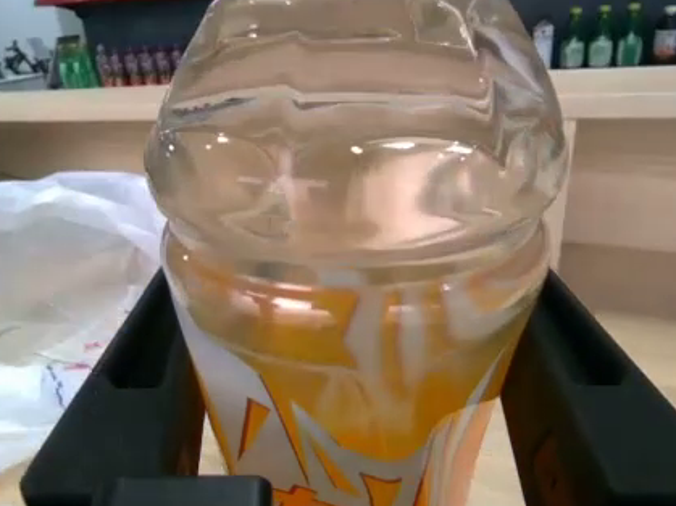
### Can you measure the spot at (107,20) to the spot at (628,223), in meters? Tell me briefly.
Around 2.49 meters, point to point.

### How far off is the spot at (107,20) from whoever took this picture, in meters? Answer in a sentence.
I'd estimate 2.35 meters.

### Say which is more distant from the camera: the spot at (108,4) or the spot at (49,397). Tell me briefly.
Looks like the spot at (108,4).

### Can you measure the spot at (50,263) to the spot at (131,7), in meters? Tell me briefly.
2.19 meters or so.

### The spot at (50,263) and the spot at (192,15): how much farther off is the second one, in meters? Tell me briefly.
1.68 meters farther.

